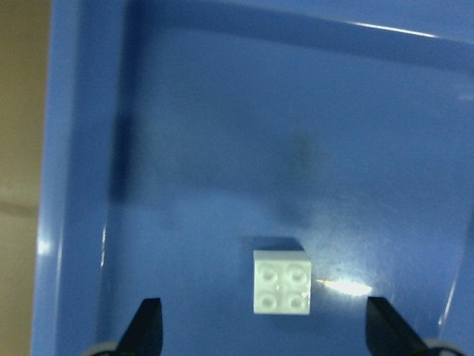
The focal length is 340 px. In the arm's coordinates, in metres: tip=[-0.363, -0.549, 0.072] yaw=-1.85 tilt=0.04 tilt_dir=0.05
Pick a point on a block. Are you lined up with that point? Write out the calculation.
Block: at (282, 272)
Spot straight below the gripper: (260, 264)
Error right in the image ≈ 0.014 m
Error up in the image ≈ -0.005 m
Image right, in the arm's axes = (cos(yaw), sin(yaw)) = (cos(-1.85), sin(-1.85)) = (-0.276, -0.961)
Image up, in the arm's axes = (-sin(yaw), cos(yaw)) = (0.961, -0.276)
Move = error right × image right + error up × image up = 0.014 × (-0.276, -0.961) + (-0.005) × (0.961, -0.276) = (-0.009, -0.012) m
Target = tip + move = (-0.363, -0.549) + (-0.009, -0.012) = (-0.372, -0.561) m
Distance to move = √((-0.009)² + (-0.012)²) = 0.015 m
Lined up (within 0.02 m)? 0.015 < 0.02, so yes
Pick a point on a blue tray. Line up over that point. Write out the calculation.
Blue tray: at (219, 131)
Spot straight below the gripper: (260, 264)
Error right in the image ≈ -0.025 m
Error up in the image ≈ 0.084 m
Image right, in the arm's axes = (cos(yaw), sin(yaw)) = (cos(-1.85), sin(-1.85)) = (-0.276, -0.961)
Image up, in the arm's axes = (-sin(yaw), cos(yaw)) = (0.961, -0.276)
Move = error right × image right + error up × image up = -0.025 × (-0.276, -0.961) + 0.084 × (0.961, -0.276) = (0.088, 0.001) m
Target = tip + move = (-0.363, -0.549) + (0.088, 0.001) = (-0.275, -0.548) m
Distance to move = √(0.088² + 0.001²) = 0.088 m
Already lined up (within 0.02 m)? 0.088 ≥ 0.02, so no
